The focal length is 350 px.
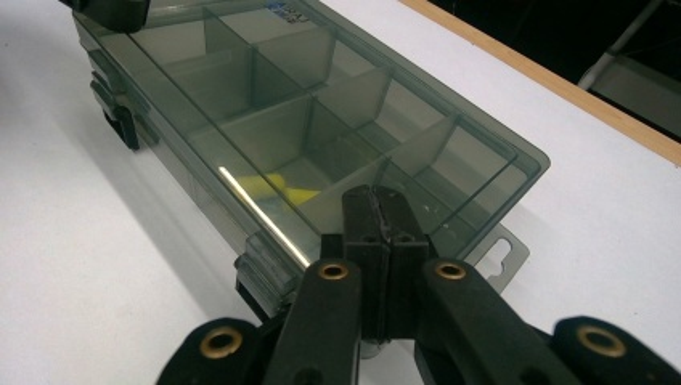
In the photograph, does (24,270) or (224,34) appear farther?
(224,34)

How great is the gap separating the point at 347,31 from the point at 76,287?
19.0 cm

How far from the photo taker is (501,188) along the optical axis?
0.488 feet

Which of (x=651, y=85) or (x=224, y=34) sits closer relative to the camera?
(x=224, y=34)

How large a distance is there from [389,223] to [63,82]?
214 mm

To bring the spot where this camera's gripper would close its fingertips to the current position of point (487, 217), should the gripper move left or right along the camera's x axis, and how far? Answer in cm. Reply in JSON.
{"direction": "right", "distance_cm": 4.8}

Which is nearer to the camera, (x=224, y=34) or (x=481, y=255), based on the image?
(x=481, y=255)

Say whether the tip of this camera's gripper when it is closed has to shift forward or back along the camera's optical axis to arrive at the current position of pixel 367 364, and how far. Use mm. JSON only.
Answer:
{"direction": "forward", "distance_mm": 20}

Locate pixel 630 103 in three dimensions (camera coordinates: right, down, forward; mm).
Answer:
(1133, -348, 1350)

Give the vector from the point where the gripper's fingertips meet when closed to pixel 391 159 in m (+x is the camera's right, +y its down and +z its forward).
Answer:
(0.013, -0.021, 0.037)

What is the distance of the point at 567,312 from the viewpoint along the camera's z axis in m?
0.167

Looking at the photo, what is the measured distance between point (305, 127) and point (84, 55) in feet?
0.515

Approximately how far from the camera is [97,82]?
15.7 centimetres

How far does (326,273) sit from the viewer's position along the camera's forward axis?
0.071 metres

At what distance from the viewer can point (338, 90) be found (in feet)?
0.582

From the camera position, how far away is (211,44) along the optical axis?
0.689 ft

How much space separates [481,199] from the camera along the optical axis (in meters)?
0.140

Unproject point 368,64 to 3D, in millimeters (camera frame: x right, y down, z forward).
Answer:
(18, -78, 214)

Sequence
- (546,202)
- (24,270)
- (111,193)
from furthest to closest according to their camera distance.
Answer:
(546,202) → (111,193) → (24,270)

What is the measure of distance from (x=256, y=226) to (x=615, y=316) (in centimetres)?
18.1

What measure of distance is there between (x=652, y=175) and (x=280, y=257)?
30.1 centimetres

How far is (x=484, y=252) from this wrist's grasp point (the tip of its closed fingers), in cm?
5.5

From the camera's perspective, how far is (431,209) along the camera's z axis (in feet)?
0.442

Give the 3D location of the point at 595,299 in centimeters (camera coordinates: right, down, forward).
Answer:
(12.9, 5.4, 17.5)

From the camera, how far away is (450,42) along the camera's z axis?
13.44 inches

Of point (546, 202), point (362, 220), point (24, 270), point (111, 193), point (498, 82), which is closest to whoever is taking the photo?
point (362, 220)

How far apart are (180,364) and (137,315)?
0.094 metres
